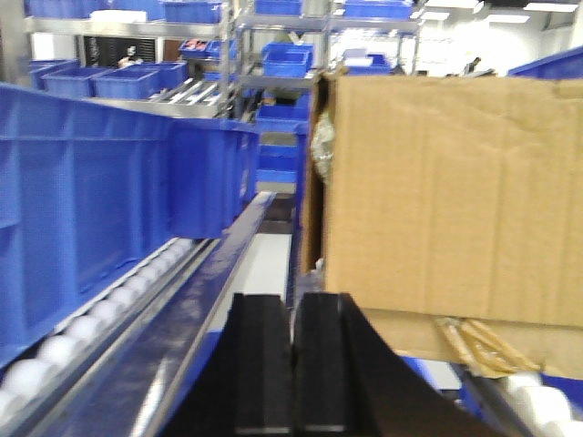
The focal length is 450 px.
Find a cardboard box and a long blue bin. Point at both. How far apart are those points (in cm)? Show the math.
Cardboard box: at (446, 191), depth ≈ 30.3 cm
Long blue bin: at (109, 191), depth ≈ 42.2 cm
Offset across the image ≈ 27.0 cm
Depth offset = 42.2 - 30.3 = 11.9 cm
Straight-line distance = √(offset across the image² + depth offset²) = √(27.0² + 11.9²) = 29.5 cm
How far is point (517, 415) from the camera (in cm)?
29.0
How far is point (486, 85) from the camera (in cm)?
29.5
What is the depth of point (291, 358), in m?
0.089
